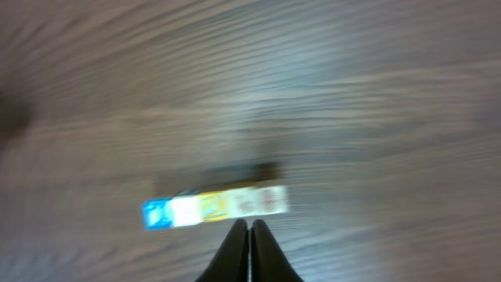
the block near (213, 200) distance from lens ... 10.4 in
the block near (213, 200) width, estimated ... 1.1 in
